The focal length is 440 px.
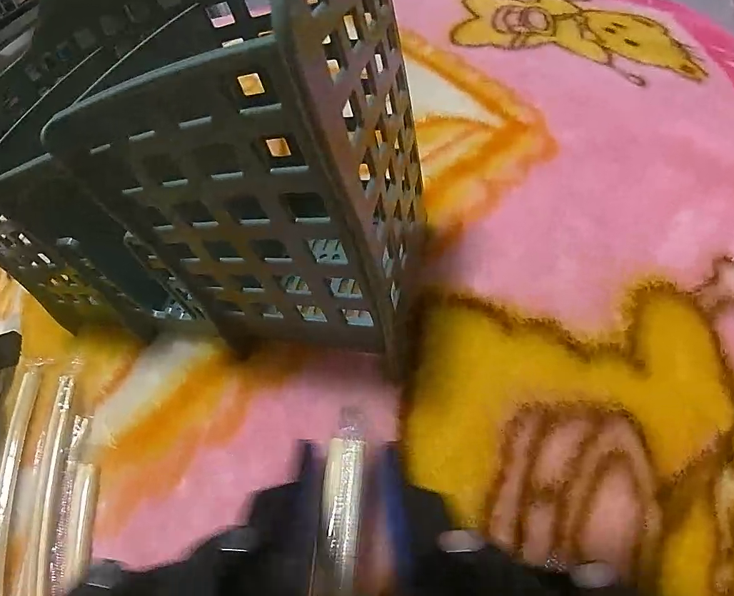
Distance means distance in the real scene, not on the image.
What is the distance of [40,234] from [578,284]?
0.608 ft

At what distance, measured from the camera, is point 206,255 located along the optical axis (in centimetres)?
11.3

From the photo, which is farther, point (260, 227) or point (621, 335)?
point (621, 335)

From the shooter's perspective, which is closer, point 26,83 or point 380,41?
point 380,41

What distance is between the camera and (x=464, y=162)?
0.632 ft

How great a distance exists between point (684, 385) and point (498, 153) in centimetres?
13.0

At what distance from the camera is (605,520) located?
96 millimetres

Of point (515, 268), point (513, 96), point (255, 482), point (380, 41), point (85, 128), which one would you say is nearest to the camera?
point (85, 128)

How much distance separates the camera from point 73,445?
0.144 meters

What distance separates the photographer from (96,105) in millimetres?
70

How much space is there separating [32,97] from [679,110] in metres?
0.345

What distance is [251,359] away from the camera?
0.153m

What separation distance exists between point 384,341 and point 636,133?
0.180m

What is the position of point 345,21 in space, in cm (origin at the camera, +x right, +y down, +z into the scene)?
(-0.4, -5.5, 7.5)

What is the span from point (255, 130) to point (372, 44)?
4.1 cm

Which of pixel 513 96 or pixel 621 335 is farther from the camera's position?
pixel 513 96

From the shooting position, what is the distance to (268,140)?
0.080 meters

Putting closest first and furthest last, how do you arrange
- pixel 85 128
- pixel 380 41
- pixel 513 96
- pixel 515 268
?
pixel 85 128 < pixel 380 41 < pixel 515 268 < pixel 513 96

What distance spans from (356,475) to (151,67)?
128 millimetres

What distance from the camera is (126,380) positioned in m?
0.160

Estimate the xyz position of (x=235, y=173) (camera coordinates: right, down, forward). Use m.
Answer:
(-0.027, -0.026, 0.085)

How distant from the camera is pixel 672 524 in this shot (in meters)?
0.090

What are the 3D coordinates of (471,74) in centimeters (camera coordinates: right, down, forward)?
(6.6, -14.2, 24.6)
